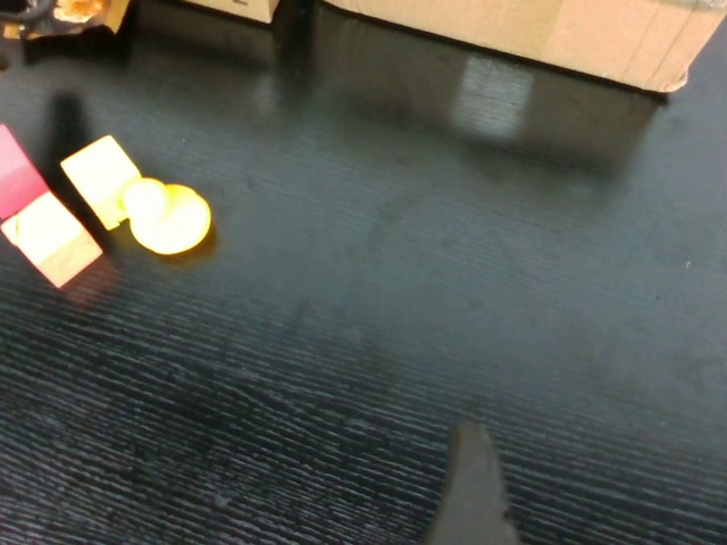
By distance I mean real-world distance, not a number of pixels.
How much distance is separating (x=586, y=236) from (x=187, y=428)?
0.29 meters

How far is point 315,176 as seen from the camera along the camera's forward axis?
47.8 cm

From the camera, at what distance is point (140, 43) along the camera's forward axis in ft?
1.68

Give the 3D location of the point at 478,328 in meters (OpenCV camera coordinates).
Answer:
(0.075, 0.026, 0.440)

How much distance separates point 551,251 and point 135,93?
312mm

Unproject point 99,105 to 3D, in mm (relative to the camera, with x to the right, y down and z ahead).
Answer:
(-185, -129, 490)

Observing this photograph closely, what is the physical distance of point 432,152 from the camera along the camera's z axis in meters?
0.49

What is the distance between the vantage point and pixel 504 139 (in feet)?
1.64

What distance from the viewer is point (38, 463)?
0.40 meters

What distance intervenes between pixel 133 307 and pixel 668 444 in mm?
337

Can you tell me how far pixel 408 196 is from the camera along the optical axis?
1.561 ft

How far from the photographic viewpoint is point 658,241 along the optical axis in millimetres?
473

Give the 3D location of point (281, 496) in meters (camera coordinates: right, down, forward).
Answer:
(-0.046, 0.119, 0.394)

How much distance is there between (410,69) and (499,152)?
94mm

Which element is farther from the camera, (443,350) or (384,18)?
(384,18)

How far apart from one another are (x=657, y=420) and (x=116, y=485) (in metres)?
0.32

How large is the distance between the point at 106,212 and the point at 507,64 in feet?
1.02

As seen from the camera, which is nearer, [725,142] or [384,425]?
[384,425]

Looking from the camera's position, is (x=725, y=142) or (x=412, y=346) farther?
(x=725, y=142)

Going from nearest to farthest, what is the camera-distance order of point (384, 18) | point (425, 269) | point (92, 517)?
point (92, 517)
point (425, 269)
point (384, 18)

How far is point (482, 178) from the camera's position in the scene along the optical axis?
0.48 m

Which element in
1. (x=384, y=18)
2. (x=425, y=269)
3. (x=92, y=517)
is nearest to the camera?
(x=92, y=517)

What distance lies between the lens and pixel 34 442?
399 mm
